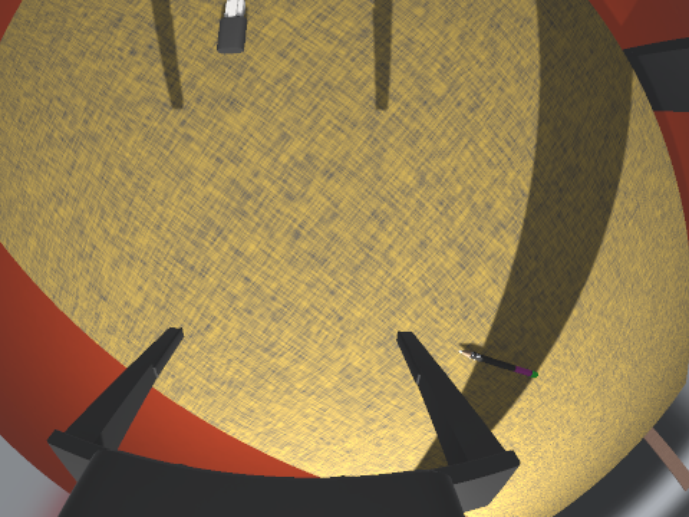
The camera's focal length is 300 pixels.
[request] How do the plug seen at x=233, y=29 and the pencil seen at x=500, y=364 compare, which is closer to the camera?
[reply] The plug
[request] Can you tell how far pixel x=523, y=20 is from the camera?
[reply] 161mm
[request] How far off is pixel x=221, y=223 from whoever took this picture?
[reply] 193mm
